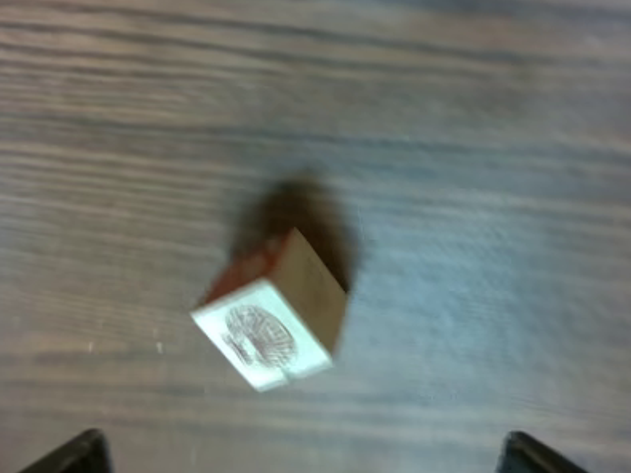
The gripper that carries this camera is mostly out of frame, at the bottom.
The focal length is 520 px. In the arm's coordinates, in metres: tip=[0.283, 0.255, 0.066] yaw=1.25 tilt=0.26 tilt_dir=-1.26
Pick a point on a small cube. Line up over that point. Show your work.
Small cube: pixel (269, 312)
Where the gripper would land: (355, 255)
Gap right in the picture ≈ -0.018 m
Gap up in the picture ≈ -0.002 m
Picture right, in the arm's axes = (cos(yaw), sin(yaw)) = (cos(1.25), sin(1.25)) = (0.315, 0.949)
Picture up, in the arm's axes = (-sin(yaw), cos(yaw)) = (-0.949, 0.315)
Move = gap right · picture right + gap up · picture up = -0.018 · (0.315, 0.949) + (-0.002) · (-0.949, 0.315) = (-0.004, -0.018) m
New position = tip + move = (0.283, 0.255) + (-0.004, -0.018) = (0.279, 0.237) m
Length of the move = √((-0.004)² + (-0.018)²) = 0.018 m
Lined up before the move (within 0.02 m)? 0.018 < 0.02, so yes
